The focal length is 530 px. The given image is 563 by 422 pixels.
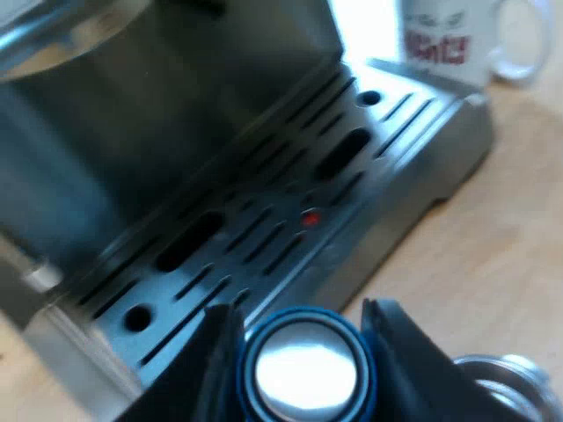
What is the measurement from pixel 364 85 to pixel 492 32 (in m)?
0.11

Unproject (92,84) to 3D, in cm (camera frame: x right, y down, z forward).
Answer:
(-10.5, -7.5, 28.8)

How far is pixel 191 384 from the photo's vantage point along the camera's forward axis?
8.3 cm

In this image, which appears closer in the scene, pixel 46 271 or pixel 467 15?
pixel 46 271

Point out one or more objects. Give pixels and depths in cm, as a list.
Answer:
- blue tamper [306,369]: 9.2 cm

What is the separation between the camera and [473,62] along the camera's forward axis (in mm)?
425

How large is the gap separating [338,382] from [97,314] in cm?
24.8

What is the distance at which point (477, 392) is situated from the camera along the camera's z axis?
0.08 m

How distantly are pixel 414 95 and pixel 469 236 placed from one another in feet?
0.34

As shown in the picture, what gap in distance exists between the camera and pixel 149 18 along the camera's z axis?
11.66 inches

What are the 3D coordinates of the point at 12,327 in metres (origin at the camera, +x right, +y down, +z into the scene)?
(-0.161, 0.060, 0.314)

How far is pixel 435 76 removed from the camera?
15.20 inches

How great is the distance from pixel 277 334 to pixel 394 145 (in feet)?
0.88

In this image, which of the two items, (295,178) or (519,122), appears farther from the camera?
(519,122)

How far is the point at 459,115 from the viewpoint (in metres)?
0.35

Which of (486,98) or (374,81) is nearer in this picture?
(486,98)

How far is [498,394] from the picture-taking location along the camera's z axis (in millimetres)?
234

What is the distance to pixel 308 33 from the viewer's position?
396mm
